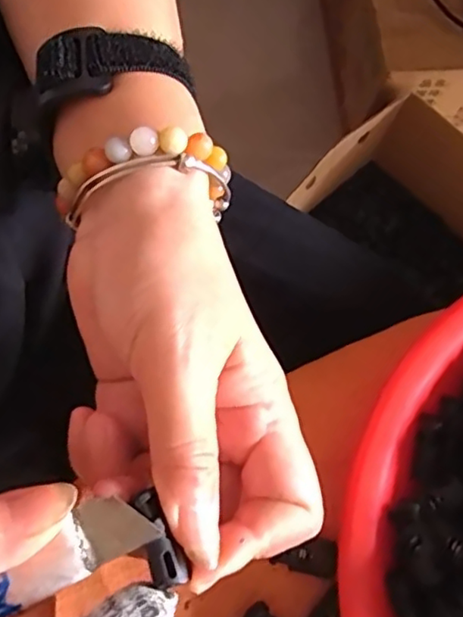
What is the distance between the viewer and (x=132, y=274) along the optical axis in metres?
0.184

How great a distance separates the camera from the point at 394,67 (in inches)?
25.30

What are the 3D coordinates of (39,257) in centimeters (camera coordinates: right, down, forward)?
(-9.9, -2.8, 30.5)

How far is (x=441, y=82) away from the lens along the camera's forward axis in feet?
2.198

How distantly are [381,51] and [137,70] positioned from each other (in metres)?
0.516

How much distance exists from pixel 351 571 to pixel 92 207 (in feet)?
0.545

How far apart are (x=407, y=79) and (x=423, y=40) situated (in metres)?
0.051

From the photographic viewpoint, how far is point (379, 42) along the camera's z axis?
0.655 meters

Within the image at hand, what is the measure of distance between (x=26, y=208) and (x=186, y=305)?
5.75 inches

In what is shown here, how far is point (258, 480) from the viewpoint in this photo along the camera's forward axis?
19.0cm

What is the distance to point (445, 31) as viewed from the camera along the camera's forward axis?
66.4 cm

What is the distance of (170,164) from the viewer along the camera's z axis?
20.8 centimetres

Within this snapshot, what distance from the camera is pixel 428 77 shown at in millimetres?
662

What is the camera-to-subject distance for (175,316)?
175 mm

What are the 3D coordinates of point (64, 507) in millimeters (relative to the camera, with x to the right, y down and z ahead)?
(-47, 55, 174)

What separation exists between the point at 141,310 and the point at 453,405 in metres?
0.145

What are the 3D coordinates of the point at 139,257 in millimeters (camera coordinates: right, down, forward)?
(-29, -17, 184)
